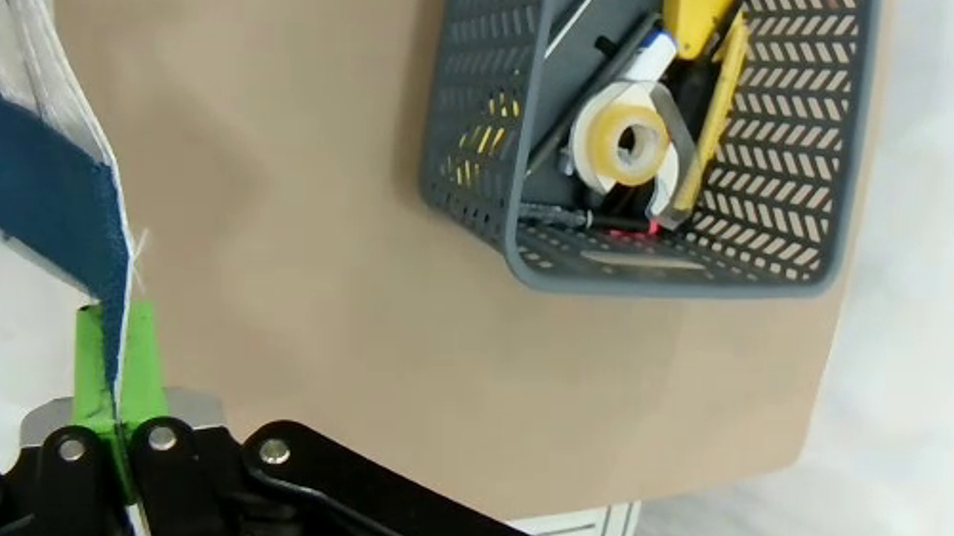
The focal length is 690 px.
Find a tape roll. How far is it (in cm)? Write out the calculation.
Position in the image: (628, 136)
Opposite edges: (587, 131), (664, 154)
Size in pixels = √((664 - 587)² + (154 - 131)²) = 80 px
Physical size ≈ 4.6 cm
Distance = focal length · physical size / size in pixels = 690 · 4.6 / 80 = 39.7 cm
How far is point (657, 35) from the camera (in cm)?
38.6
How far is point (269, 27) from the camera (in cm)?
35.8
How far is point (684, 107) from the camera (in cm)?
40.4
